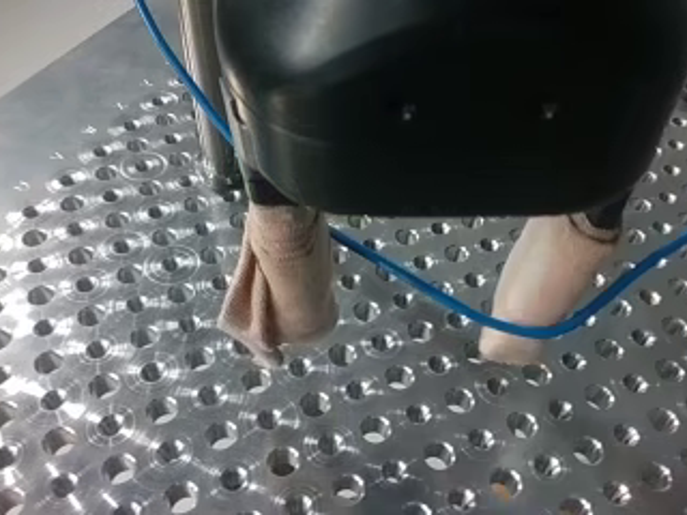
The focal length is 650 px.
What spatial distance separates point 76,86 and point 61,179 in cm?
6.4

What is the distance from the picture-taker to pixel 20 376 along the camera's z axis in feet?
0.67

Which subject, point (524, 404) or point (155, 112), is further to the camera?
point (155, 112)

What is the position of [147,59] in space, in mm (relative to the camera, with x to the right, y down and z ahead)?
(-94, -96, 326)

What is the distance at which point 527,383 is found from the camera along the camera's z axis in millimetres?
204

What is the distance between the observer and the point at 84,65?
320 mm

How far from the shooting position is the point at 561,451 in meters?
0.19

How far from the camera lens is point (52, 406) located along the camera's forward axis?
0.20 metres

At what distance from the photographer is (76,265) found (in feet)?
0.77

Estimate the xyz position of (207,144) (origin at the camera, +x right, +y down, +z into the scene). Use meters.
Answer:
(-0.052, -0.043, 0.253)

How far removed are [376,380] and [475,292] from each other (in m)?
0.05

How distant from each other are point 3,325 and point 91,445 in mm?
56

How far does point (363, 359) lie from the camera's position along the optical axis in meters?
0.21

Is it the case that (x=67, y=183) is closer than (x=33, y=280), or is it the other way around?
(x=33, y=280)

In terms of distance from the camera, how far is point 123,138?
283 mm

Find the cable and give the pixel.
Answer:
(432, 292)

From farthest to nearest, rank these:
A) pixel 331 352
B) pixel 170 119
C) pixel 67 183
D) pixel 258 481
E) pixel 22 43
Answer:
pixel 22 43, pixel 170 119, pixel 67 183, pixel 331 352, pixel 258 481

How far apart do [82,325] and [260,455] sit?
0.08 m
